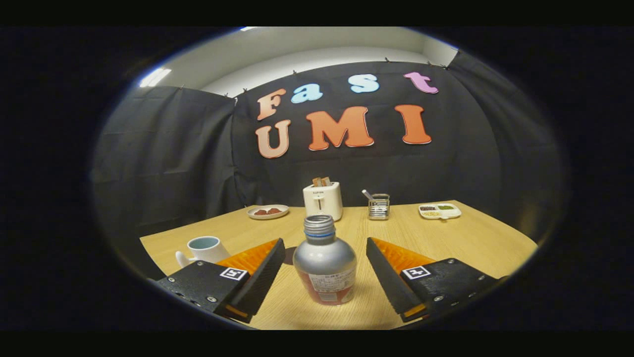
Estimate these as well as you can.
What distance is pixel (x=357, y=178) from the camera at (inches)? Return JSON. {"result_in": 35.0}
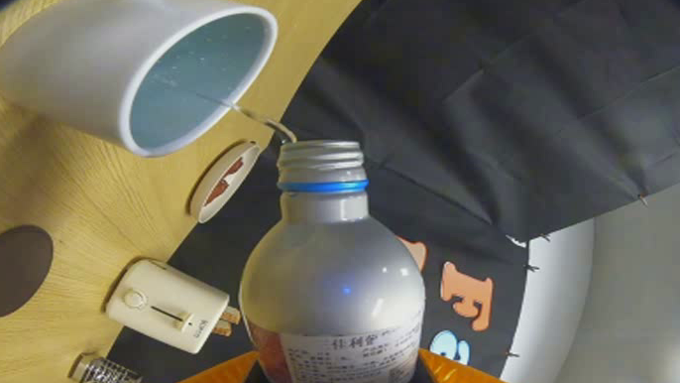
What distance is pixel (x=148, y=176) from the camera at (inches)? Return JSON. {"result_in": 12.8}
